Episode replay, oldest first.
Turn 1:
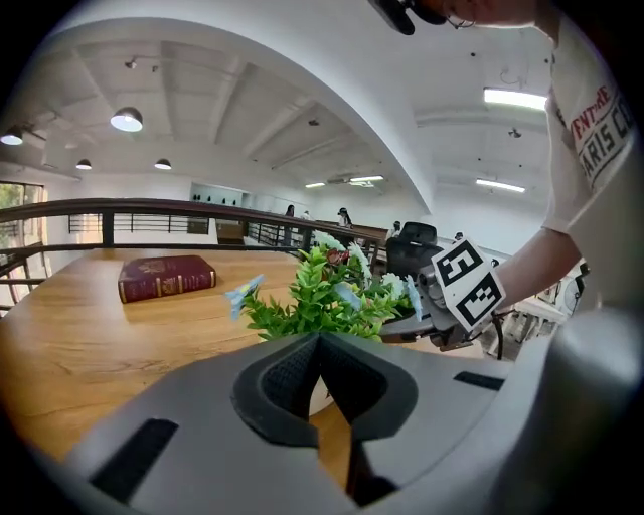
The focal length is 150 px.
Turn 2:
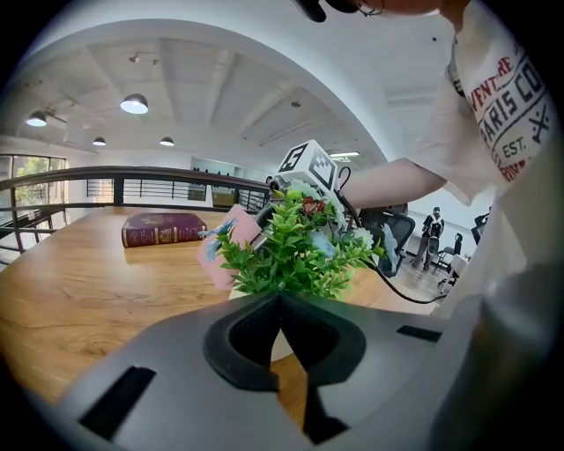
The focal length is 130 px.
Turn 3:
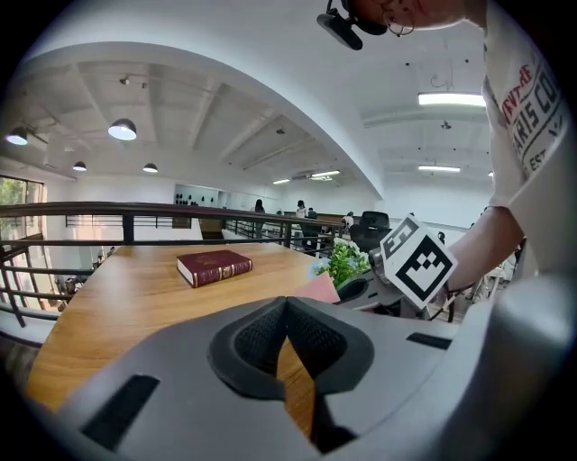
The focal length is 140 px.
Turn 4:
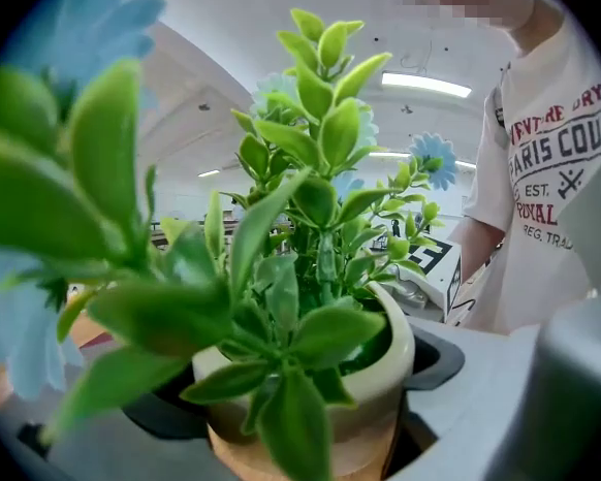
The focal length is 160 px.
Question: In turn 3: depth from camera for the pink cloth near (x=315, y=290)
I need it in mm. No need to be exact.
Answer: 200 millimeters.

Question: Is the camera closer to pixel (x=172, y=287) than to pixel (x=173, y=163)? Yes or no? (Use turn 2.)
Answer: Yes.

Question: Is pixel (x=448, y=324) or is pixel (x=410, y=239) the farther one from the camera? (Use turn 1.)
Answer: Pixel (x=410, y=239).

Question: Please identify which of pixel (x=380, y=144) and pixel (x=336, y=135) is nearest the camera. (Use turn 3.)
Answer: Pixel (x=336, y=135).

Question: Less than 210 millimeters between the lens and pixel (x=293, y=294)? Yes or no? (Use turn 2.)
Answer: Yes.

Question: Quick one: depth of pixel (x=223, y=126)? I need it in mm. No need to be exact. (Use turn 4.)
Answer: 2899 millimeters.

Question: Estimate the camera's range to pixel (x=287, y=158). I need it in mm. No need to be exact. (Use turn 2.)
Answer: 206 millimeters.

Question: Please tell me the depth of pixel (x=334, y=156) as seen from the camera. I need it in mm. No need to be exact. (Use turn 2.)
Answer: 4328 millimeters.

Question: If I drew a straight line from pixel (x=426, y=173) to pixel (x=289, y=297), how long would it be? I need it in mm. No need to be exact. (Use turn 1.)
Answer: 4105 millimeters.

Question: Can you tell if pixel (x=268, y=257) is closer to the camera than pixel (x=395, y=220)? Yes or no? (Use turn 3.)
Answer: Yes.

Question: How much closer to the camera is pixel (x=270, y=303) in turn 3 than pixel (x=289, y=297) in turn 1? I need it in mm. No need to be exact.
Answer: 295 millimeters.

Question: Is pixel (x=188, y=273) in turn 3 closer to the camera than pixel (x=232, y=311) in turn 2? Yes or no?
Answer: No.

